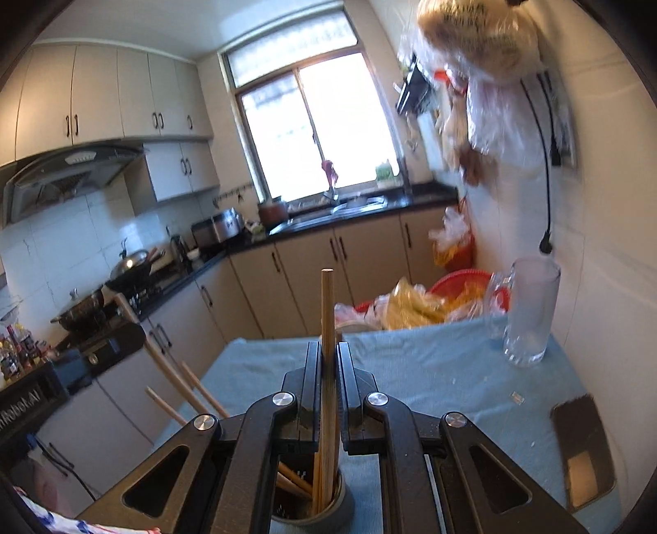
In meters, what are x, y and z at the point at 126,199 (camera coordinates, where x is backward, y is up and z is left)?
(-1.266, 0.581, 1.360)

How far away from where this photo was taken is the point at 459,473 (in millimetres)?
44

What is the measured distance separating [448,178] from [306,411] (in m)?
1.479

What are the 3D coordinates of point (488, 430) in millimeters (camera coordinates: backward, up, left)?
(-226, -183, -206)

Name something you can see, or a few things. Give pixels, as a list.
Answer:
- wooden chopstick [327, 312]
- similar cup [320, 505]
- empty glass mug [529, 312]

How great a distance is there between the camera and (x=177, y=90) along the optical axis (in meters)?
1.245

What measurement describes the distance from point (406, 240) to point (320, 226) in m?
0.472

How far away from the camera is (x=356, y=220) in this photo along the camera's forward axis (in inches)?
51.28

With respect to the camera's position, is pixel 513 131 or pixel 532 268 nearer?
pixel 532 268

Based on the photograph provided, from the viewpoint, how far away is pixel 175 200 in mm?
1561

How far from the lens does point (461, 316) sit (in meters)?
0.685

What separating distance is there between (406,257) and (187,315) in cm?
120.8

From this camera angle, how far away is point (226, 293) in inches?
59.05

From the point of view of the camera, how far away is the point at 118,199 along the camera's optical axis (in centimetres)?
120.6

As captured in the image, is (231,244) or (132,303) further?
(231,244)

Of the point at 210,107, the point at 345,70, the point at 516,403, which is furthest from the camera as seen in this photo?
the point at 210,107

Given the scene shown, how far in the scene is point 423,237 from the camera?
1.256 m

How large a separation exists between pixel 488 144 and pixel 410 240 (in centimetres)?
89.2
